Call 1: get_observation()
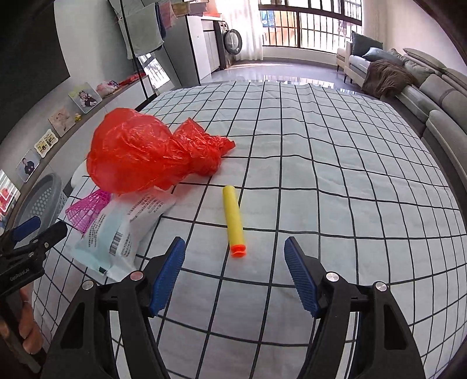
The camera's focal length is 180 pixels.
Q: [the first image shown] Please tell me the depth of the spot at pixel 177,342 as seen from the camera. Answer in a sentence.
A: The spot at pixel 177,342 appears at a camera distance of 4.0 in.
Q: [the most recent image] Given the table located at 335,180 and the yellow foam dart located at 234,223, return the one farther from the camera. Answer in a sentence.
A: Looking at the table located at 335,180 and the yellow foam dart located at 234,223, the one further back is the table.
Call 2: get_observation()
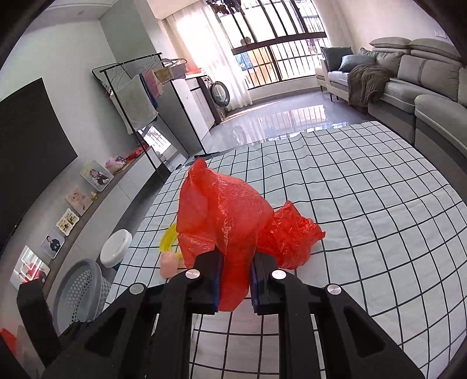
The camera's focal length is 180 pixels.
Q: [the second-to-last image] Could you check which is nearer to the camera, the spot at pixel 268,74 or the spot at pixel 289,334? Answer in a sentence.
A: Of the two, the spot at pixel 268,74 and the spot at pixel 289,334, the one nearest the camera is the spot at pixel 289,334.
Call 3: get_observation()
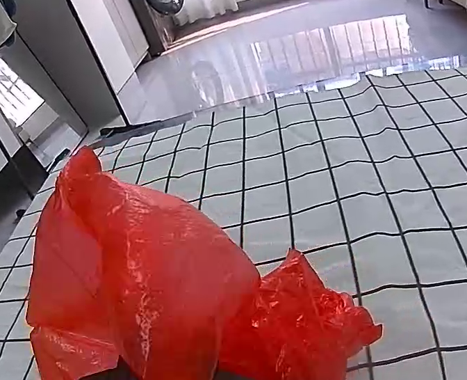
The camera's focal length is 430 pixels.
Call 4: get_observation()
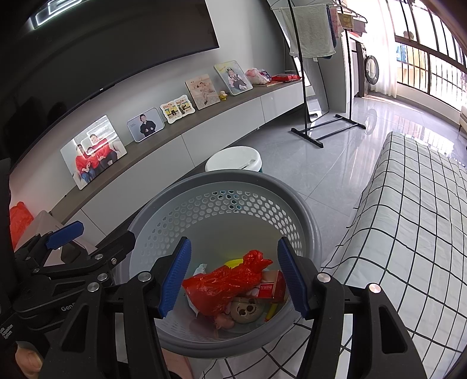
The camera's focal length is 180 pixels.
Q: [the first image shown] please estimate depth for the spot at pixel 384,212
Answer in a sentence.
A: As far as I can tell, the spot at pixel 384,212 is 5.6 in from the camera.
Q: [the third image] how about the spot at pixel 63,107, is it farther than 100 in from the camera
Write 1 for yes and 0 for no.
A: 0
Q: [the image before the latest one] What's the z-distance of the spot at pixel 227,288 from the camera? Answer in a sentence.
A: Along the camera's viewing axis, the spot at pixel 227,288 is 4.4 in out.
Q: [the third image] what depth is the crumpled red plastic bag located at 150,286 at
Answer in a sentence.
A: The depth at the crumpled red plastic bag located at 150,286 is 3.9 in.
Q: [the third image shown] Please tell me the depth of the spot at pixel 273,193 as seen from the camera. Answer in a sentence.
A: The depth of the spot at pixel 273,193 is 14.0 in.
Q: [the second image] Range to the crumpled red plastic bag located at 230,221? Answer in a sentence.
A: The distance between the camera and the crumpled red plastic bag located at 230,221 comes out to 3.9 in.
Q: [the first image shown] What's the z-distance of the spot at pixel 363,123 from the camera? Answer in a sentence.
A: The distance between the lens and the spot at pixel 363,123 is 9.8 in.
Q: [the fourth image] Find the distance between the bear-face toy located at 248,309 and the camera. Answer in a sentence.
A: The distance between the lens and the bear-face toy located at 248,309 is 12.2 in.
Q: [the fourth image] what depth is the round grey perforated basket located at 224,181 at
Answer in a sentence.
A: The round grey perforated basket located at 224,181 lies at roughly 11.8 in from the camera.
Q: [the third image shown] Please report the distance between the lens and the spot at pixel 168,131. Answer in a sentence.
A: The depth of the spot at pixel 168,131 is 20.6 in.
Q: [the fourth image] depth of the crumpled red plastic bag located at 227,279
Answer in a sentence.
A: The crumpled red plastic bag located at 227,279 has a depth from the camera of 10.8 in.
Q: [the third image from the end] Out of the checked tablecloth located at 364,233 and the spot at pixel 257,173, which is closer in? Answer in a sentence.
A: Checking the checked tablecloth located at 364,233 against the spot at pixel 257,173, the one with less depth is the checked tablecloth located at 364,233.
